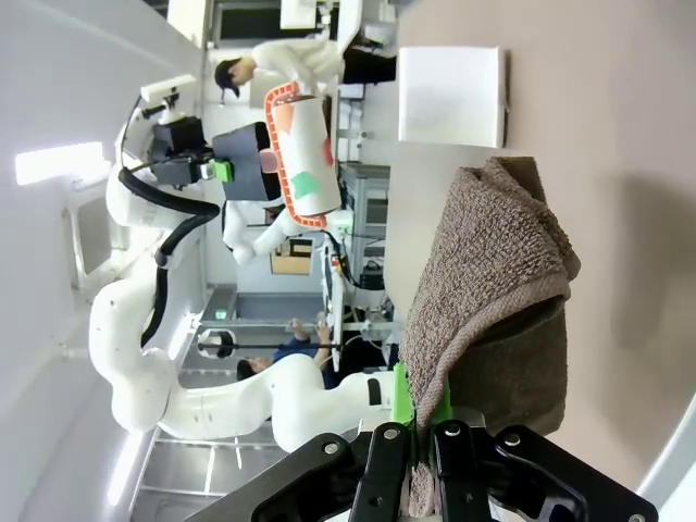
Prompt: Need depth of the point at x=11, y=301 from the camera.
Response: 163.3 centimeters.

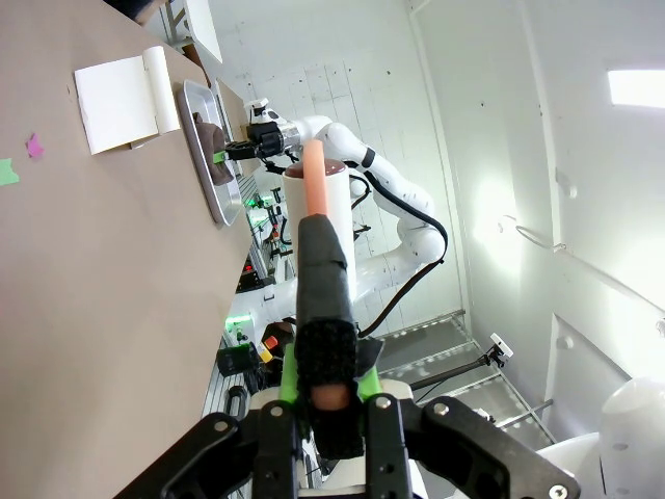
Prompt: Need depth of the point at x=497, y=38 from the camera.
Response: 240.1 centimeters.

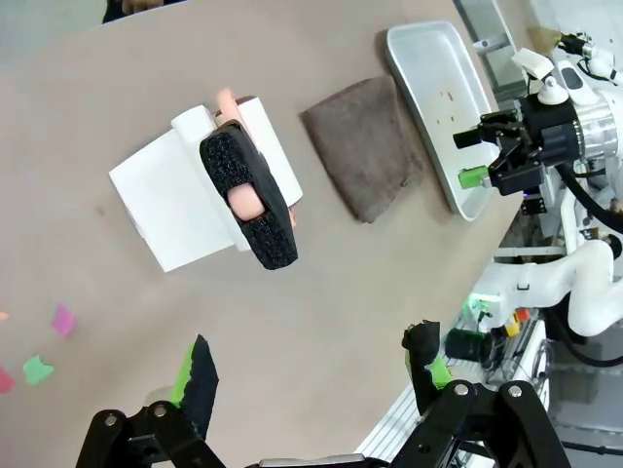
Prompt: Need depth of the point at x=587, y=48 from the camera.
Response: 125.5 centimeters.

